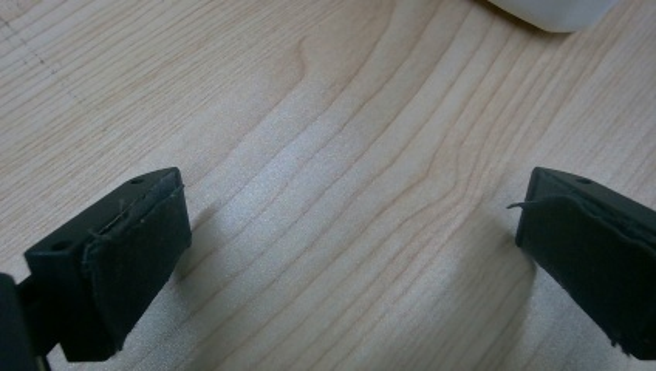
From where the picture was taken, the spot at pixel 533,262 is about 9.3 cm away.
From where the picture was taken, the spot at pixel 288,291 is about 8.9 cm away.
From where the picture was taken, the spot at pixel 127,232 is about 6.2 cm away.
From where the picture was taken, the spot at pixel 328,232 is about 9.5 cm away.
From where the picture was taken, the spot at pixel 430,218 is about 9.7 cm away.
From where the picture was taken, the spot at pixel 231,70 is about 11.7 cm away.
